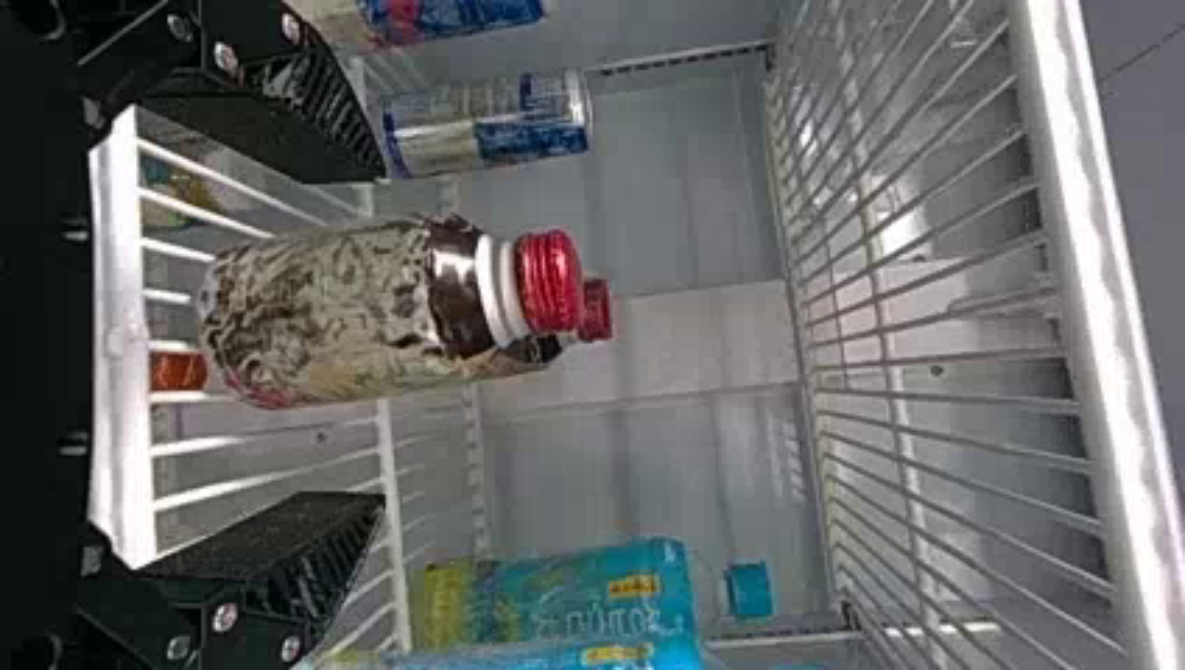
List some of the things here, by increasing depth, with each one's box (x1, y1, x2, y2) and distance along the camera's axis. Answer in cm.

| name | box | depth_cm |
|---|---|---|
| brown bottle with red cap | [198, 215, 584, 408] | 20.1 |
| white wire rack | [766, 0, 1185, 670] | 48.3 |

